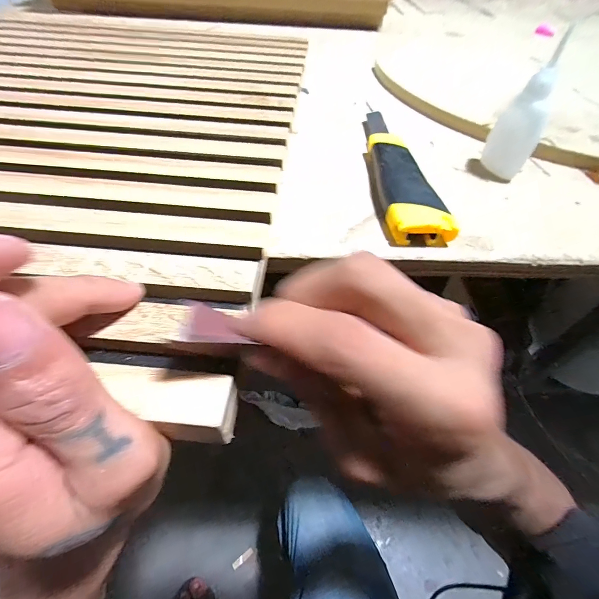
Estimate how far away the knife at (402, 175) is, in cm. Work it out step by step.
Edges: (362, 122), (445, 246)
Real size across the view: about 11.9 cm
Size in the image = sqrt((445 - 362)^2 + (246 - 122)^2) = 149 px
Focal length: about 330 px
Depth = focal length * real size / size in the image = 330 * 11.9 / 149 = 26.4 cm
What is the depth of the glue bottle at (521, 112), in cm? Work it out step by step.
Edges: (575, 24), (491, 174)
Real size across the view: about 12.7 cm
Size in the image = sqrt((575 - 491)^2 + (174 - 24)^2) = 172 px
Depth = focal length * real size / size in the image = 330 * 12.7 / 172 = 24.4 cm
